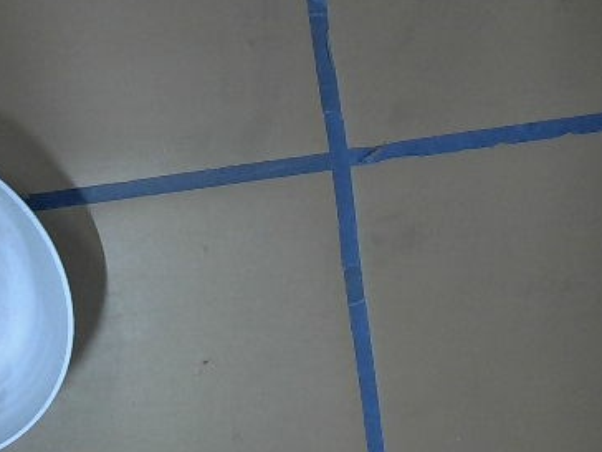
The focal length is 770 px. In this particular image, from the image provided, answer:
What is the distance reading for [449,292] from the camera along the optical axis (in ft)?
1.443

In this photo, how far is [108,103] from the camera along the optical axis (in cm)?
41.4

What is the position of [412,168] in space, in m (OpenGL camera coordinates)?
(0.061, 0.032, -0.420)

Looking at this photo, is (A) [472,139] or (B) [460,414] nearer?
(A) [472,139]

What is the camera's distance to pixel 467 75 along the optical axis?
1.331ft

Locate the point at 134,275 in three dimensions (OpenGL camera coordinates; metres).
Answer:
(-0.096, -0.029, -0.442)

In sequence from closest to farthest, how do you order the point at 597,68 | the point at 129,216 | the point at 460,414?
the point at 597,68 → the point at 129,216 → the point at 460,414

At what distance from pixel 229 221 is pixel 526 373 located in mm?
195

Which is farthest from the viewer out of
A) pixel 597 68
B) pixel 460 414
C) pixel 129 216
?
pixel 460 414

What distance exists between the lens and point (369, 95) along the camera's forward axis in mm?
410

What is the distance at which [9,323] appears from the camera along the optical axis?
1.473 feet

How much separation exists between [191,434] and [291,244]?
137 millimetres

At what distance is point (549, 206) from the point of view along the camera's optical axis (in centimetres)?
42.5

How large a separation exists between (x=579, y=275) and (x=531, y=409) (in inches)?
3.42

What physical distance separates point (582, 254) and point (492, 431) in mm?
120

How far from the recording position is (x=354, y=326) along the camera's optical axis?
44.7 cm

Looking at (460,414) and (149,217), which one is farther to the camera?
(460,414)

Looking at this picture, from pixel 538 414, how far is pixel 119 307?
0.839 feet

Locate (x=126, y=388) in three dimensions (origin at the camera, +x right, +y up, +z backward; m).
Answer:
(-0.105, -0.098, -0.462)

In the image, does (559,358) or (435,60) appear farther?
(559,358)

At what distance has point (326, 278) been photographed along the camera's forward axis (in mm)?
439

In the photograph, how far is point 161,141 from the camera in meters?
0.419

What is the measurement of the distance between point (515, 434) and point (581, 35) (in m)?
0.233
